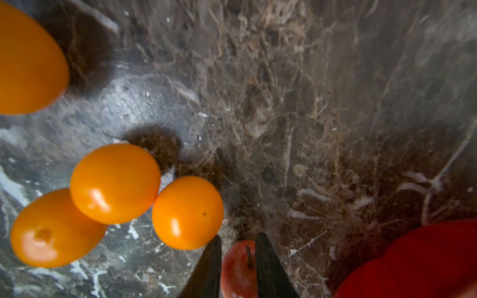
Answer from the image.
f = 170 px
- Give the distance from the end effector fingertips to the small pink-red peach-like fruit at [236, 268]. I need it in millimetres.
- 11 mm
